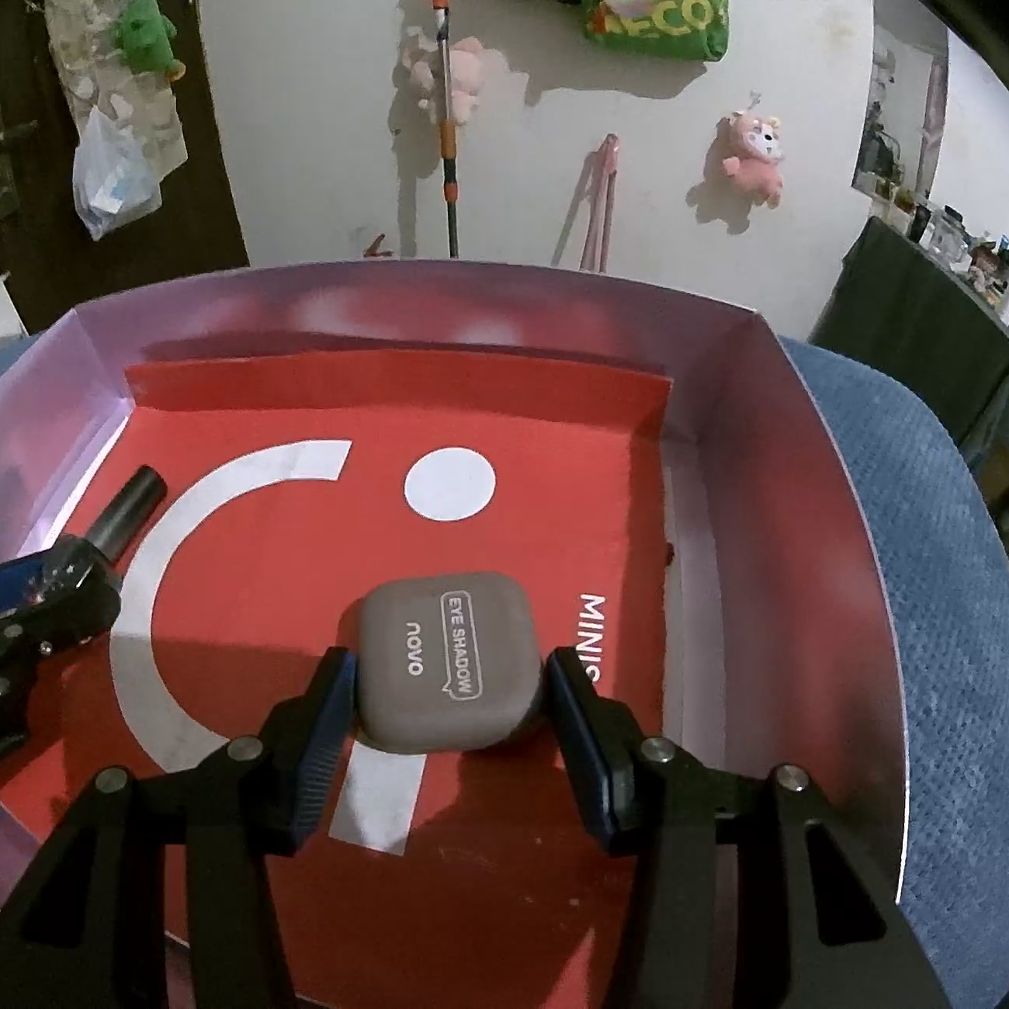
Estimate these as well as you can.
To grasp the grey eye shadow case at column 449, row 660, what opening width is needed?
a: 80 mm b: 46 mm c: 26 mm
=> b
Give the depth of the grey eye shadow case at column 449, row 660 relative to the camera.
a: 194 mm b: 115 mm
=> b
I want to know how far the box at column 829, row 559 is from the camera.
a: 47 mm b: 27 mm c: 15 mm d: 83 mm
=> d
Report the depth value at the red sheet at column 526, row 559.
a: 151 mm b: 288 mm
=> a
